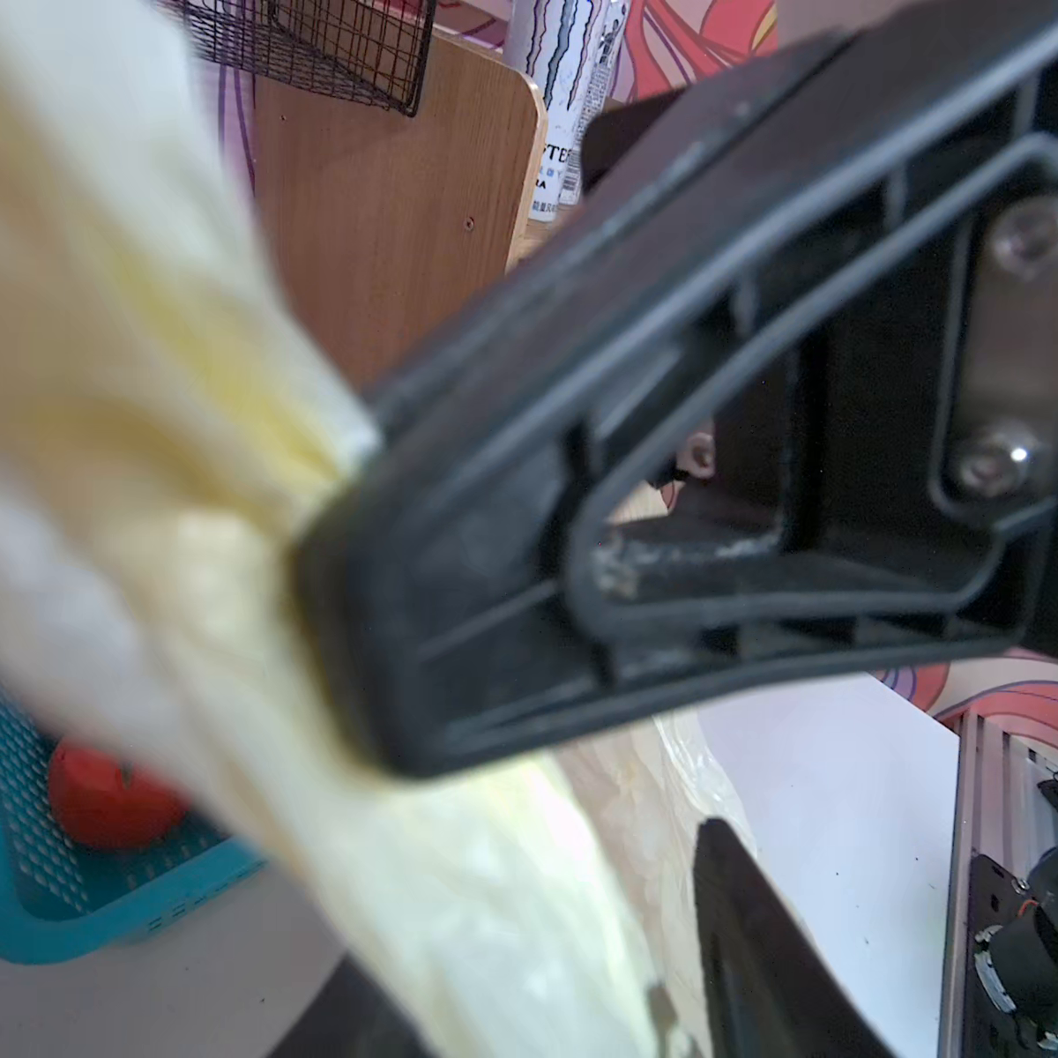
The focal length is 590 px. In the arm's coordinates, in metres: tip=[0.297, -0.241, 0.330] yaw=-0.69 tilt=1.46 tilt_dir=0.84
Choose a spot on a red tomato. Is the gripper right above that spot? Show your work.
Red tomato: at (117, 806)
Spot straight below the gripper: (573, 862)
Gap right in the image ≈ -0.172 m
Gap up in the image ≈ 0.137 m
Image right, in the arm's axes = (cos(yaw), sin(yaw)) = (cos(-0.69), sin(-0.69)) = (0.771, -0.637)
Image up, in the arm's axes = (-sin(yaw), cos(yaw)) = (0.637, 0.771)
Move = gap right × image right + gap up × image up = -0.172 × (0.771, -0.637) + 0.137 × (0.637, 0.771) = (-0.045, 0.215) m
Target = tip + move = (0.297, -0.241) + (-0.045, 0.215) = (0.252, -0.026) m
Length of the move = √((-0.045)² + 0.215²) = 0.220 m
Lined up (within 0.02 m)? 0.220 ≥ 0.02, so no
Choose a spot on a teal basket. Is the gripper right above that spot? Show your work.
Teal basket: at (53, 890)
Spot straight below the gripper: (573, 862)
Gap right in the image ≈ -0.173 m
Gap up in the image ≈ 0.093 m, ignoring height (the point only appears below the landing spot because of the viewpoint)
Image right, in the arm's axes = (cos(yaw), sin(yaw)) = (cos(-0.69), sin(-0.69)) = (0.771, -0.637)
Image up, in the arm's axes = (-sin(yaw), cos(yaw)) = (0.637, 0.771)
Move = gap right × image right + gap up × image up = -0.173 × (0.771, -0.637) + 0.093 × (0.637, 0.771) = (-0.074, 0.182) m
Target = tip + move = (0.297, -0.241) + (-0.074, 0.182) = (0.223, -0.059) m
Length of the move = √((-0.074)² + 0.182²) = 0.196 m
Lined up (within 0.02 m)? 0.196 ≥ 0.02, so no
